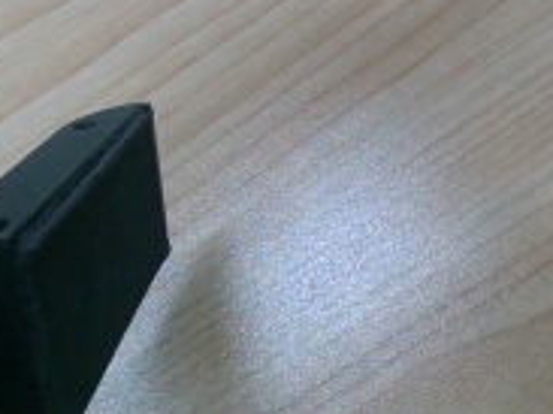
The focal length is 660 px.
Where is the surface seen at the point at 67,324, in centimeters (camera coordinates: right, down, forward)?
(-2.3, 1.3, 7.8)

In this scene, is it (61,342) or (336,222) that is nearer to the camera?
(61,342)

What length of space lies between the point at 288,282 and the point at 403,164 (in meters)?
0.03

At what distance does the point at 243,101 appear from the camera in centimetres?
12.9

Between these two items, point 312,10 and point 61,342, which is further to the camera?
point 312,10

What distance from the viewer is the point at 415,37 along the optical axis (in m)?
0.13

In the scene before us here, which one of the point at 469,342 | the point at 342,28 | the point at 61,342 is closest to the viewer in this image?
the point at 61,342

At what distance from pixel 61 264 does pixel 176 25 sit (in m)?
0.08

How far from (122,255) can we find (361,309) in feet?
0.13

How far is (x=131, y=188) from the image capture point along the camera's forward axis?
0.304 feet

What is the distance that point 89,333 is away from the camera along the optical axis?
83mm

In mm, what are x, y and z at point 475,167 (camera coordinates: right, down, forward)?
(36, -7, 116)

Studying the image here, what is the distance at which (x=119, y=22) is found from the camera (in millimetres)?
142

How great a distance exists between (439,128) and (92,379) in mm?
72

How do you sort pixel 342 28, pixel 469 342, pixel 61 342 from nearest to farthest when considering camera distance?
pixel 61 342
pixel 469 342
pixel 342 28

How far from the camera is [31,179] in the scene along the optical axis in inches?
3.17

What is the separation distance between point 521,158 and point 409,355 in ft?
0.14

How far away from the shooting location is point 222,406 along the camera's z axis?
0.351 feet

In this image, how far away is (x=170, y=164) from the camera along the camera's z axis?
12.6 cm

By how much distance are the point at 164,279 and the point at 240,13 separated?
0.191 feet

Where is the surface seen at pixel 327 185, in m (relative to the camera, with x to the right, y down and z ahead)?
(0.010, -0.004, 0.119)

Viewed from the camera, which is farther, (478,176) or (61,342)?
(478,176)

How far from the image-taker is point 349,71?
12.8 centimetres
